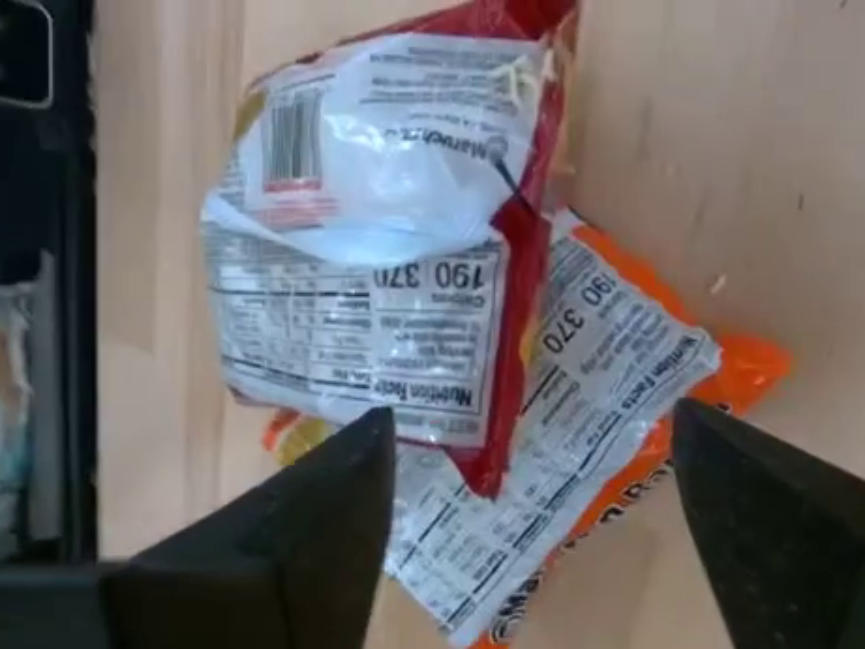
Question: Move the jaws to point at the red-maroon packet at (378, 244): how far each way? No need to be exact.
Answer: left: 32 millimeters, then up: 28 millimeters

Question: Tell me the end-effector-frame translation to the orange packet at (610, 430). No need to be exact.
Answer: right: 25 millimeters, then down: 23 millimeters, then forward: 46 millimeters

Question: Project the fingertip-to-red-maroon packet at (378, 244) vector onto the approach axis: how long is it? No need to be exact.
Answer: approximately 40 millimeters

